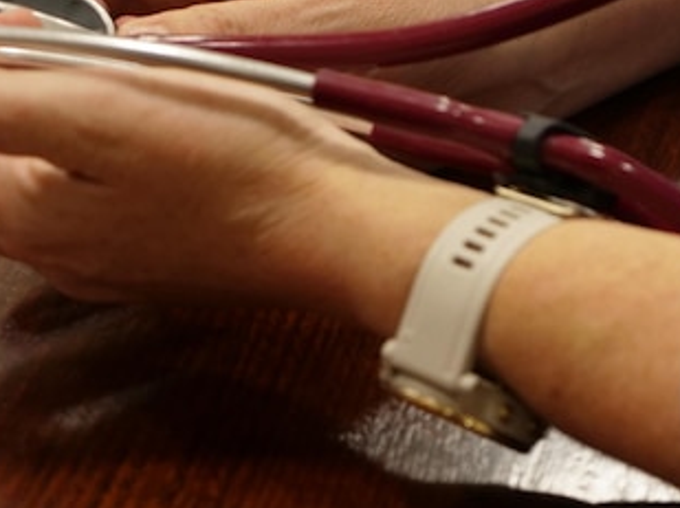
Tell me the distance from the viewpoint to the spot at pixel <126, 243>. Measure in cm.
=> 91.7 centimetres
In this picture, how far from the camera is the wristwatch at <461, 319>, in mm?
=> 864 millimetres
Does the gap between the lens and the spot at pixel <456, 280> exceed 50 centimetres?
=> yes
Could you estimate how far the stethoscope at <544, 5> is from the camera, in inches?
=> 38.4 inches
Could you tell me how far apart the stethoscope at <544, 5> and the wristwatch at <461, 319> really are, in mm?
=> 148 millimetres
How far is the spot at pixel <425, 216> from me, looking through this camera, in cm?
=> 89.4 centimetres
